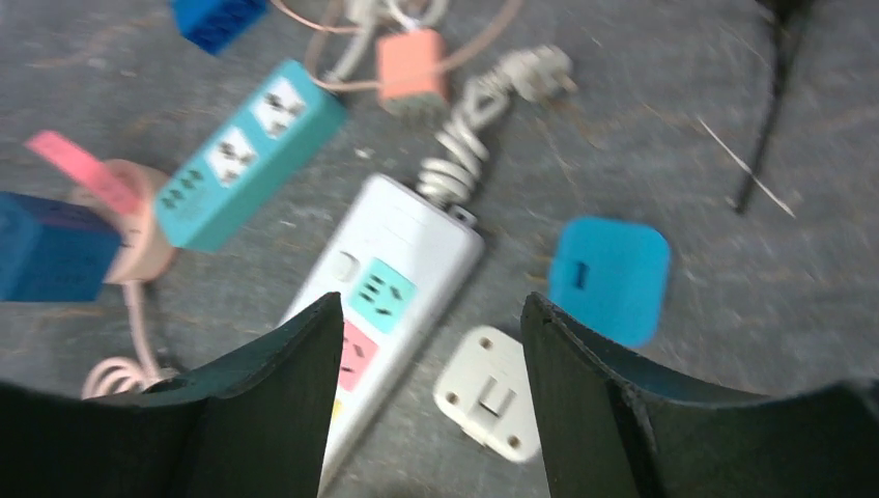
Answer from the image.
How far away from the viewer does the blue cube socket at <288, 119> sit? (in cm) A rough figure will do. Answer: 30
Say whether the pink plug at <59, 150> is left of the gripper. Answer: yes
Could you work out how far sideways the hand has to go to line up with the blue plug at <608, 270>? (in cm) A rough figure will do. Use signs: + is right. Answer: 9
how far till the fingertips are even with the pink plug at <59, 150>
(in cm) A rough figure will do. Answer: 16
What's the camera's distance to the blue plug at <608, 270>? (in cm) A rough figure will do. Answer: 24
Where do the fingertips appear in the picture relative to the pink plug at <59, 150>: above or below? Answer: below
